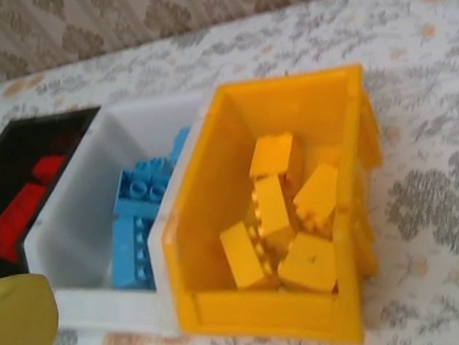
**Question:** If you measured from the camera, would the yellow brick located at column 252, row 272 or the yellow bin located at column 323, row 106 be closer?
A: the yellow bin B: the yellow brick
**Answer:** B

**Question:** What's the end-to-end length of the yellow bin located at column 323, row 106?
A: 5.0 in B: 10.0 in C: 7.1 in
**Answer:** C

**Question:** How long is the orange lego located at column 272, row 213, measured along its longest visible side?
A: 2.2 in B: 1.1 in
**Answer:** A

